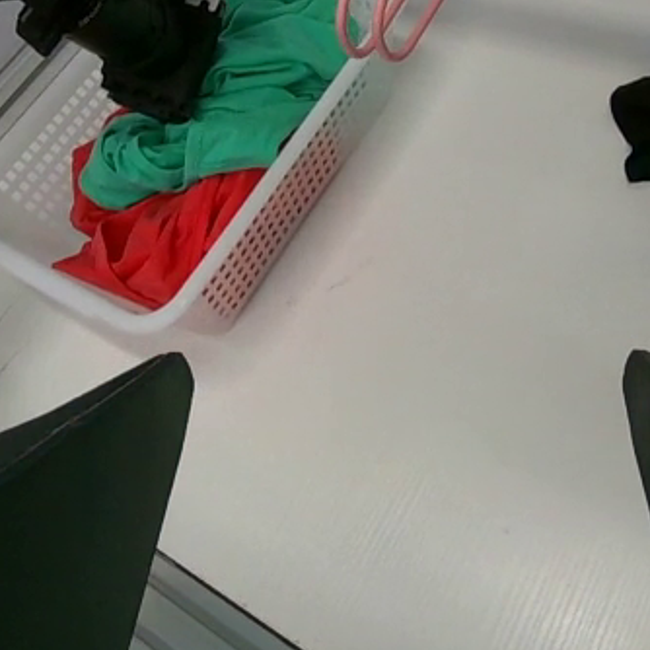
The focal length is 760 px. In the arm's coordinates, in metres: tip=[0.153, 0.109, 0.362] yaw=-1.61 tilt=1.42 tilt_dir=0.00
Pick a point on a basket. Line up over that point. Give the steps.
Basket: at (283, 205)
Where the gripper would land: (565, 609)
Error right in the image ≈ -0.175 m
Error up in the image ≈ 0.277 m
Image right, in the arm's axes = (cos(yaw), sin(yaw)) = (cos(-1.61), sin(-1.61)) = (-0.039, -0.999)
Image up, in the arm's axes = (-sin(yaw), cos(yaw)) = (0.999, -0.039)
Move = error right × image right + error up × image up = -0.175 × (-0.039, -0.999) + 0.277 × (0.999, -0.039) = (0.284, 0.164) m
Target = tip + move = (0.153, 0.109) + (0.284, 0.164) = (0.437, 0.273) m
Distance to move = √(0.284² + 0.164²) = 0.328 m
Already lined up (within 0.02 m)? 0.328 ≥ 0.02, so no
